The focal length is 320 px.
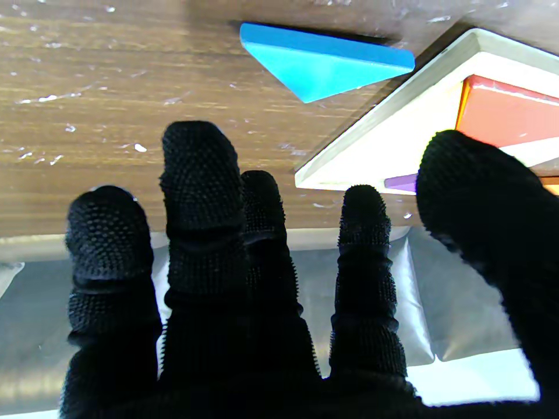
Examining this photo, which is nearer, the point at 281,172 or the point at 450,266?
the point at 281,172

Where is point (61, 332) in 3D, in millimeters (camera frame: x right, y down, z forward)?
(-288, 163, 397)

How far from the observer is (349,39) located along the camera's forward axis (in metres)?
0.12

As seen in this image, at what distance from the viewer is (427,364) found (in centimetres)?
52.8

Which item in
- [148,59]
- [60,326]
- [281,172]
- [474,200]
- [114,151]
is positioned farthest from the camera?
[60,326]

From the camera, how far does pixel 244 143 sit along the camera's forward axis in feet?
0.65

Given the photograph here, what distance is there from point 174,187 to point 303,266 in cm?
46.3

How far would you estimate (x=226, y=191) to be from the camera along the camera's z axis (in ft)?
0.24

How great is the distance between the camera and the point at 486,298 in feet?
1.97

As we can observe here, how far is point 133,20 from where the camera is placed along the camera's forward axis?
0.10 m

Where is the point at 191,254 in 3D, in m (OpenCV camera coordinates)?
(-0.021, 0.011, 0.074)

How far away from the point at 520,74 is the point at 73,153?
0.770ft

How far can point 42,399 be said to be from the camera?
37.7 cm

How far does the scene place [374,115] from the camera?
0.560 ft

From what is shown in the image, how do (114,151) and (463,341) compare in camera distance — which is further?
(463,341)

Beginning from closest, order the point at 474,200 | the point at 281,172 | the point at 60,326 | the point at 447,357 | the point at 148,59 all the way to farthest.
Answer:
1. the point at 474,200
2. the point at 148,59
3. the point at 281,172
4. the point at 60,326
5. the point at 447,357

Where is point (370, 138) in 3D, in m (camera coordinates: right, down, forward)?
(0.051, -0.040, 0.184)

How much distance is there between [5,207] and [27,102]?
0.685ft

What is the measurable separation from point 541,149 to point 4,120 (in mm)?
318

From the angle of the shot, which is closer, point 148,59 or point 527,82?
point 148,59

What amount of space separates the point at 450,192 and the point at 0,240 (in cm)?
52.6

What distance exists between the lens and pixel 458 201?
0.219 feet
